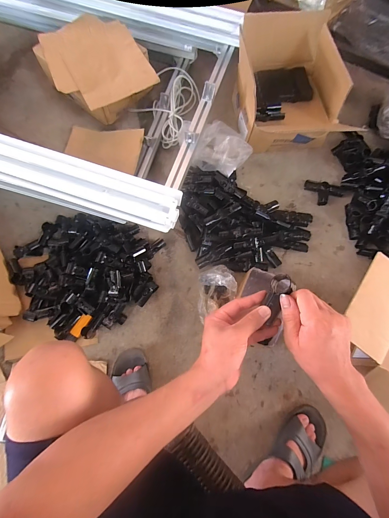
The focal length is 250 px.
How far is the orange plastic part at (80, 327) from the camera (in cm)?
71.4
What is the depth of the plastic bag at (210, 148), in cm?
87.5
